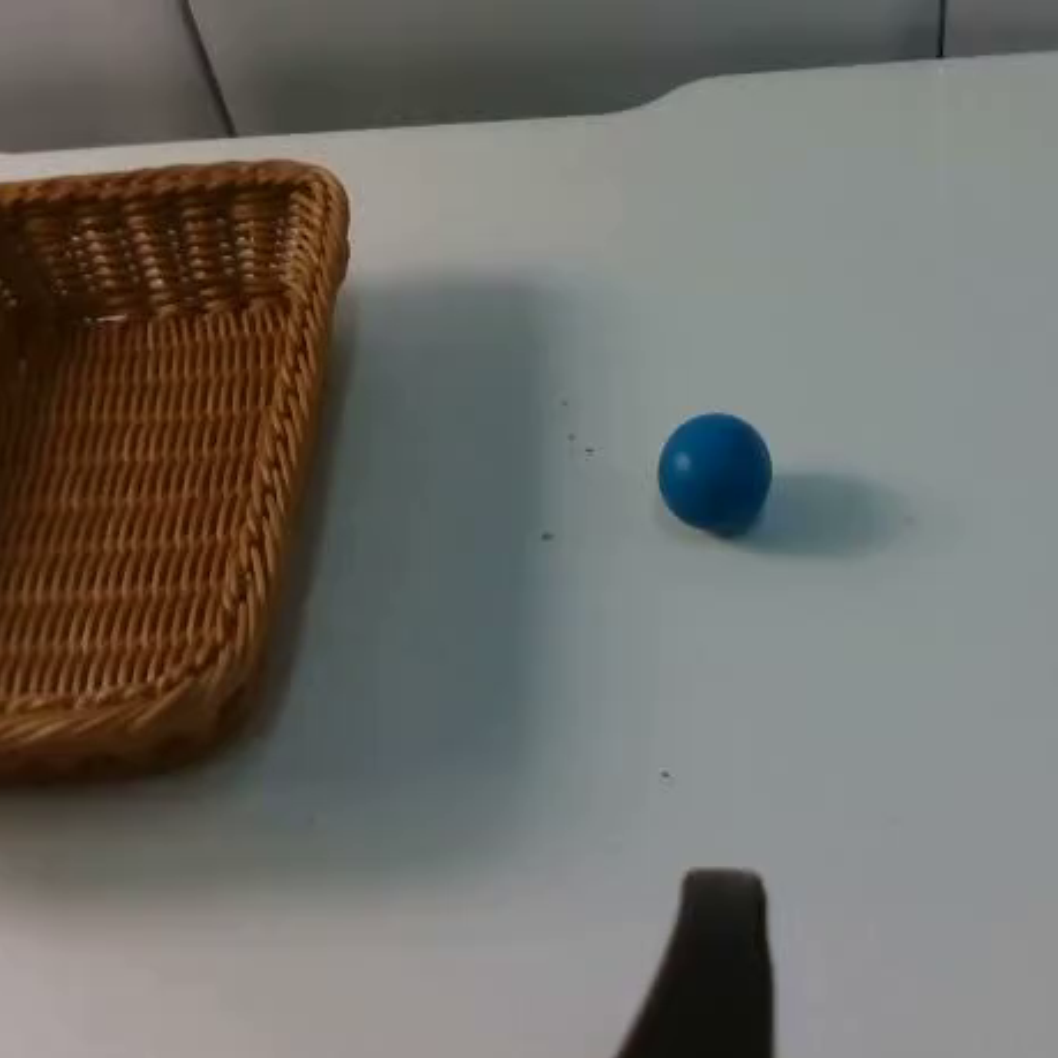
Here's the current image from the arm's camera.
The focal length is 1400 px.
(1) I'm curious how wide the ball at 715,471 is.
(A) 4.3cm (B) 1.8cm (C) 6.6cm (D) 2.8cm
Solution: A
